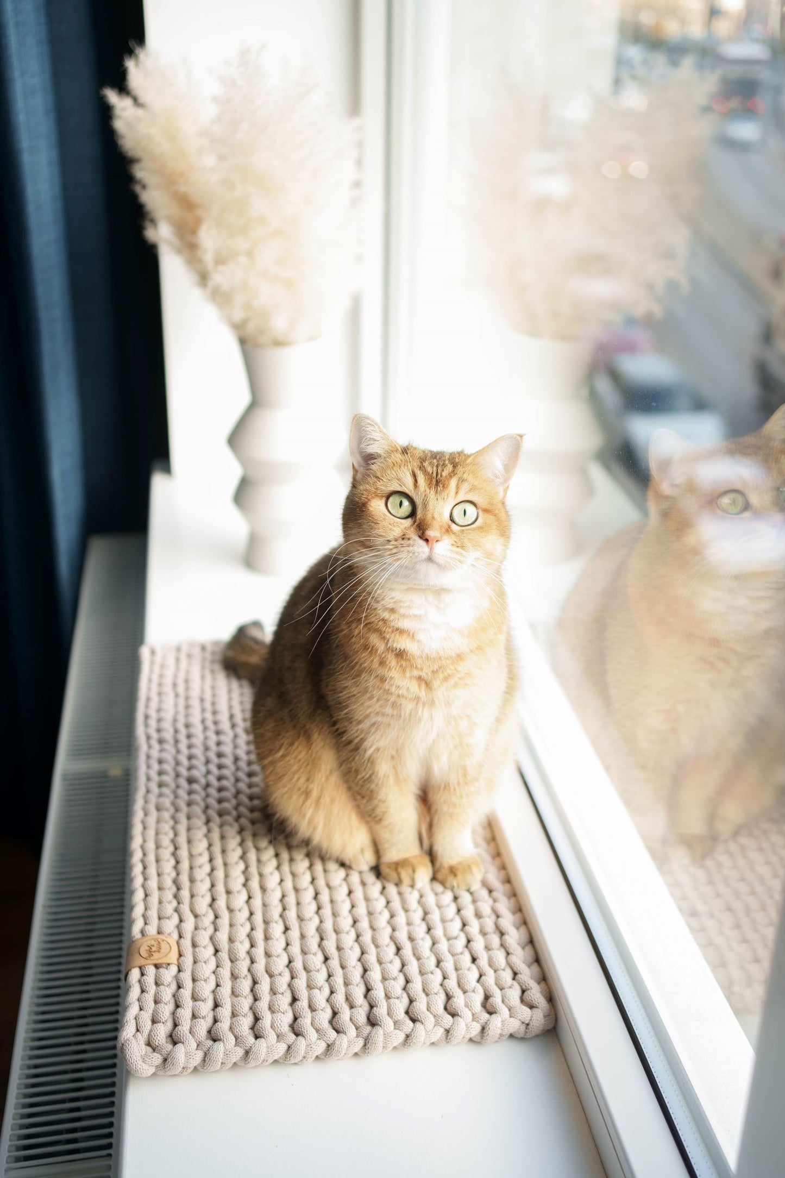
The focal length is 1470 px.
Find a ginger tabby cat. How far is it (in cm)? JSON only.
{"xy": [394, 664], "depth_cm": 111.6}
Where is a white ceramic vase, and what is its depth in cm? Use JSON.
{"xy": [287, 458], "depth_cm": 157.7}
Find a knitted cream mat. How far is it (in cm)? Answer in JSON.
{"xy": [288, 912], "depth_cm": 118.6}
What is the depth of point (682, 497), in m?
0.946
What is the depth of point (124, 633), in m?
1.702
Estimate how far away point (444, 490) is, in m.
1.098
